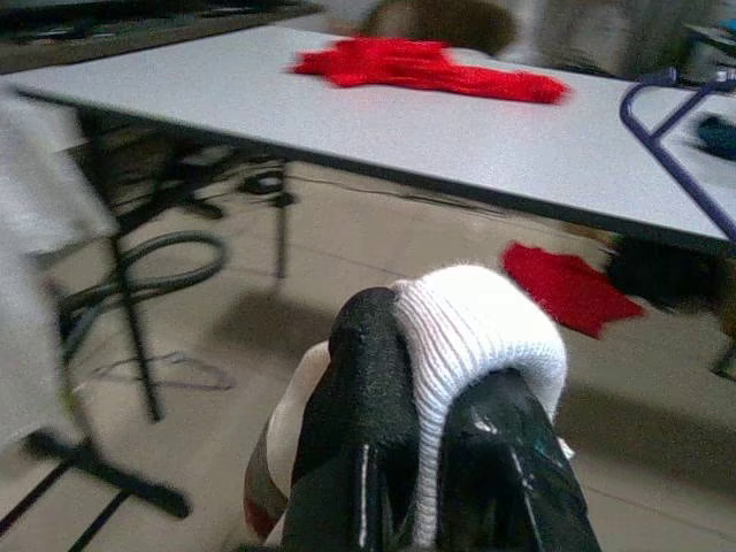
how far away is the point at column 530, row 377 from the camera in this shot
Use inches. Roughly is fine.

3 in

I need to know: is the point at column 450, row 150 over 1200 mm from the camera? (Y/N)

N

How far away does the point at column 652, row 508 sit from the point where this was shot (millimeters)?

912 mm

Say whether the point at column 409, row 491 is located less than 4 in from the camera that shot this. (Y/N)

Y

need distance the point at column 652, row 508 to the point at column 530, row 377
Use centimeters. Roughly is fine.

108 cm

